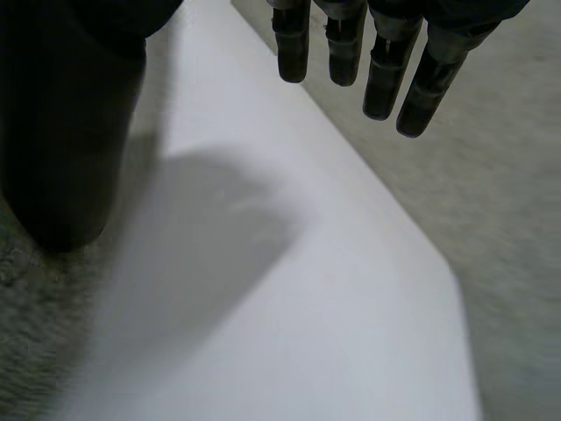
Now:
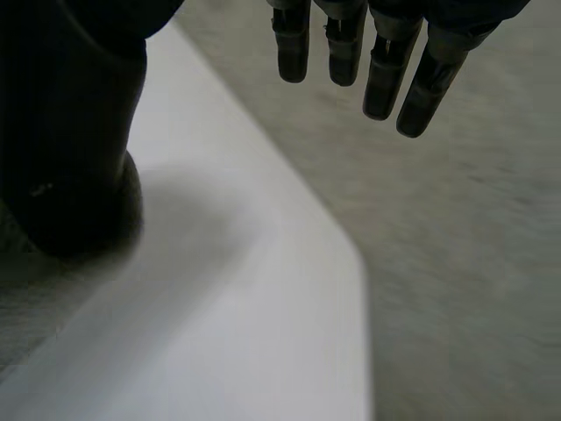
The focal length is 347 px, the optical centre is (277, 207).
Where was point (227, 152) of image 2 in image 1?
[323, 168]
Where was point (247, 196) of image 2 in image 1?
[346, 212]
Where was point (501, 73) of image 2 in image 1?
out of view
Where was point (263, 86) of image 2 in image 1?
[352, 101]
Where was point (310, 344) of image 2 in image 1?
[419, 369]
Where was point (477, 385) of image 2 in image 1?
out of view
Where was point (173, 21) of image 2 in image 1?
[266, 43]
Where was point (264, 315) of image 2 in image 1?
[374, 336]
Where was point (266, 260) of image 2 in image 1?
[370, 278]
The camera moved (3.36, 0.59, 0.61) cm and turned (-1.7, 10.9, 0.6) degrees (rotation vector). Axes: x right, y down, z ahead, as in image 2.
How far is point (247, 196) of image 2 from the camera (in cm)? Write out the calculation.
Same point in image 1: (346, 212)
Lens distortion: small
Without the rotation = (346, 212) rotated by (1.7, -10.9, -0.6) degrees = (279, 201)
Shift in x = 279 − 247 = 32 px
Pixels from centre = 279 − 277 = 2 px
Depth = (focal length × move right − pixels from centre × move ahead) / shift = (347 × 3.36 − 2 × 0.61) / 32 = (1165.92 − 1.22) / 32 = 1164.7 / 32 = 36.4 cm
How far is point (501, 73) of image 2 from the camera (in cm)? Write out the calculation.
Same point in image 1: out of view, so can't triangulate
Depth by eye ≈ 45.4 cm
